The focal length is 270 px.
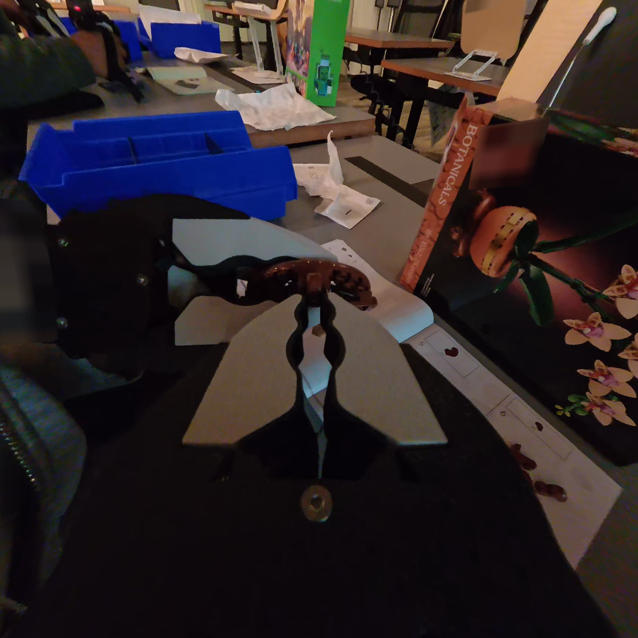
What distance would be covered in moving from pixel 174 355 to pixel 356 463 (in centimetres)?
16.2

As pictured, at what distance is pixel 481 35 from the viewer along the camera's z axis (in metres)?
1.420

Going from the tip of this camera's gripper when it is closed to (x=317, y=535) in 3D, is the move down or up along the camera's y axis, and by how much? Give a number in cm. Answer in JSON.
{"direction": "down", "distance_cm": 4.7}

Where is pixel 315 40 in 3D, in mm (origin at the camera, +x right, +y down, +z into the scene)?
(-8, -673, 646)

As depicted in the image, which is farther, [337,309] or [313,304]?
[313,304]

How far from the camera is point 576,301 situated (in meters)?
0.201

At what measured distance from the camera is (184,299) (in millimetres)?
155

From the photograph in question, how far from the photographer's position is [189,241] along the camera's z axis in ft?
0.468

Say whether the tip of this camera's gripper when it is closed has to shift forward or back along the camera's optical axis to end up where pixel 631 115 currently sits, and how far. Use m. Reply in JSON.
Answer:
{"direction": "forward", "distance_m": 0.076}

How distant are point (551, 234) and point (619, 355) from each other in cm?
9.9

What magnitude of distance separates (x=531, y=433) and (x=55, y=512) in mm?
338

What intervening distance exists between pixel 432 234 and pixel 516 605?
11.64 inches

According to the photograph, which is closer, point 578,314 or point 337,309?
point 337,309

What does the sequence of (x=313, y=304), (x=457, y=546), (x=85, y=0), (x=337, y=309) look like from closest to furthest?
1. (x=457, y=546)
2. (x=337, y=309)
3. (x=313, y=304)
4. (x=85, y=0)

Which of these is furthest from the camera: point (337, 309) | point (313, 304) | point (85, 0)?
point (85, 0)

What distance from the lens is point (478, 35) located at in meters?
1.428

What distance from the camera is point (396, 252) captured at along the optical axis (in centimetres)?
40.1

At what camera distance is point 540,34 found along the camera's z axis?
0.256 meters

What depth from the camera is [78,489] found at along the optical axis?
0.190m

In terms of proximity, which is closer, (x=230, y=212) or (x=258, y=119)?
(x=230, y=212)

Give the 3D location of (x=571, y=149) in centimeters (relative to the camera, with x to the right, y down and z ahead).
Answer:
(16.4, -11.1, 17.4)

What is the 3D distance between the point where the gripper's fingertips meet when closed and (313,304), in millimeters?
10

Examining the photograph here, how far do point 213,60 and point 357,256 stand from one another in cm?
126.7

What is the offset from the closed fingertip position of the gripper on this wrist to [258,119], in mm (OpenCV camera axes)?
(-130, -422, 438)

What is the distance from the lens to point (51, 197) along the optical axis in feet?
0.902

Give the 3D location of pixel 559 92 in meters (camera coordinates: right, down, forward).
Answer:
(0.225, -0.212, 0.251)

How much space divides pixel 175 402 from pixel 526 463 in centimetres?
27.1
